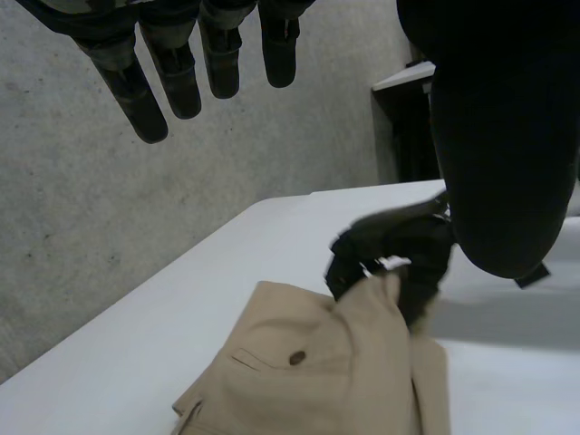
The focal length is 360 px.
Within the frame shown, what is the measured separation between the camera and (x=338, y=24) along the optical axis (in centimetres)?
143.5

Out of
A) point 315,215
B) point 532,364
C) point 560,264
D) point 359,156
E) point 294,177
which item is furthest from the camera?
point 359,156

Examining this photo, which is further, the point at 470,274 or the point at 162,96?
the point at 162,96

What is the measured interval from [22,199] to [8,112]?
138 mm

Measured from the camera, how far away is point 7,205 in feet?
1.80

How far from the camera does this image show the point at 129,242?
2.313ft

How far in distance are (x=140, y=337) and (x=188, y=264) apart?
0.23 meters

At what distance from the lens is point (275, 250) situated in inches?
25.81

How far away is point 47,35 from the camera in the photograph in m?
0.60

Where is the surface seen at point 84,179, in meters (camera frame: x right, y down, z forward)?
(-0.374, -0.074, 0.642)

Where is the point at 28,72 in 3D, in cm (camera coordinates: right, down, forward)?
(-43.0, -24.2, 57.8)

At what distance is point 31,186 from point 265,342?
18.95 inches

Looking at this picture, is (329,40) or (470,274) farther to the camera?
(329,40)

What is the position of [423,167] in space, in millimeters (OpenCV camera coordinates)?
(701, -282, 1873)

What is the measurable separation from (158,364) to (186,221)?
418mm

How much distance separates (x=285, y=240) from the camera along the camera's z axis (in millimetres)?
678

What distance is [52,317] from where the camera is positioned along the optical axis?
592mm

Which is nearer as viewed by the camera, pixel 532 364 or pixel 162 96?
pixel 532 364

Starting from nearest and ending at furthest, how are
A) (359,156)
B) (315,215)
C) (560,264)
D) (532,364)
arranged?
1. (532,364)
2. (560,264)
3. (315,215)
4. (359,156)

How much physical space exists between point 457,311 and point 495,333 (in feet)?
0.15

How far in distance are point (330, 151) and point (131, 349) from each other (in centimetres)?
103.0

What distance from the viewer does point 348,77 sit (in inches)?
58.96

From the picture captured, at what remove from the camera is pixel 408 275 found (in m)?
0.31
